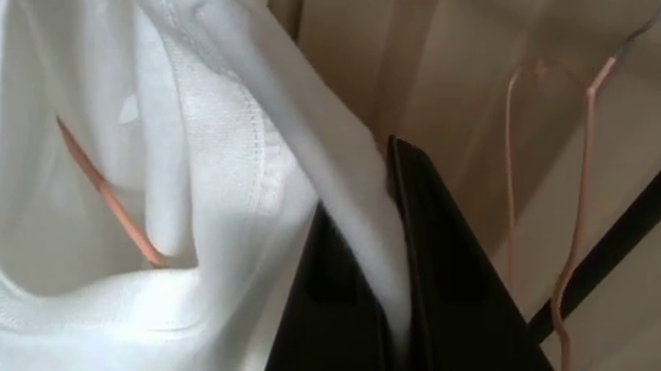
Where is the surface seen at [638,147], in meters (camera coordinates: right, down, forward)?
(0.361, -0.044, 0.523)

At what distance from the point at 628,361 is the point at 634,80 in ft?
1.541

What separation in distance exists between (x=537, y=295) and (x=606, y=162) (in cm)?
28.2

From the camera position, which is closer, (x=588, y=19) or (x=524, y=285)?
(x=588, y=19)

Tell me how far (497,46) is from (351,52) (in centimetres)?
22.2

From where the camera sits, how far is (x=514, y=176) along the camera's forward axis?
64.0 cm

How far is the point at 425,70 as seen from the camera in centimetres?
60.9

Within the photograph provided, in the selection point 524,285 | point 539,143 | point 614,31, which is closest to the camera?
point 614,31

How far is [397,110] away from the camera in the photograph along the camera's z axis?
686 millimetres

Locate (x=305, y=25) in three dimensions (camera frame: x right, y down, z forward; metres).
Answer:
(-0.035, -0.231, 0.661)

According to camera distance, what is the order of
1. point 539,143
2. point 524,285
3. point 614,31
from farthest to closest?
point 524,285 > point 539,143 > point 614,31

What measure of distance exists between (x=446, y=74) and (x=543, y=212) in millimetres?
241

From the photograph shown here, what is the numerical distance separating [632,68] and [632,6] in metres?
0.066

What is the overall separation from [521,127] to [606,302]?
30.7 cm

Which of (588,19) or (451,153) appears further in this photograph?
(451,153)

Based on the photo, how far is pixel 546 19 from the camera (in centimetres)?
49.7

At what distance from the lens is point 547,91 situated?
1.795 ft

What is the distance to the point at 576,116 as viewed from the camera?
21.21 inches

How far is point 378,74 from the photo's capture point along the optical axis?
0.703 metres

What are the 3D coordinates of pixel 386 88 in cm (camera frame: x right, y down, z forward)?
(8.6, -14.7, 69.9)

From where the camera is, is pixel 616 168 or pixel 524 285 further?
pixel 524 285

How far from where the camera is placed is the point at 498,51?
1.814ft

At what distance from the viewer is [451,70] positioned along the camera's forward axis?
1.964ft
